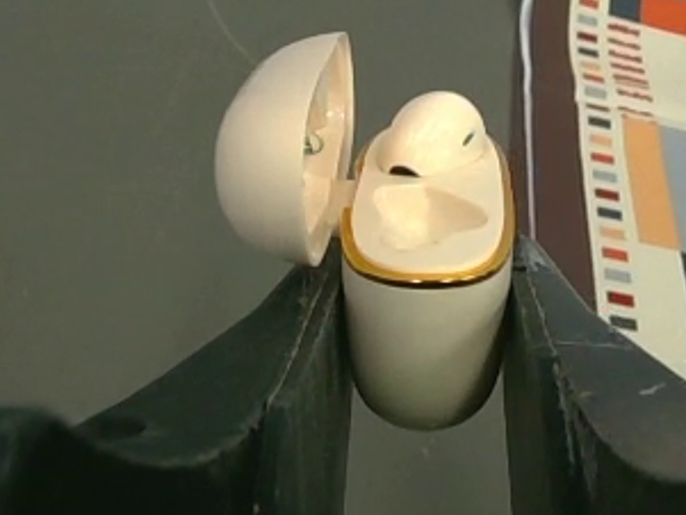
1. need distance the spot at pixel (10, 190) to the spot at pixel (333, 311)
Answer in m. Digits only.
0.340
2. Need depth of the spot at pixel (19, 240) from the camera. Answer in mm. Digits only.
403
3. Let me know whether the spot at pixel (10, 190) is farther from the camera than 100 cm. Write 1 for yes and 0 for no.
0
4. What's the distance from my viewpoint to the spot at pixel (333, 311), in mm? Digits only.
116
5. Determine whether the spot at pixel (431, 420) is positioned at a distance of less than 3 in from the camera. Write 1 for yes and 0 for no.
0
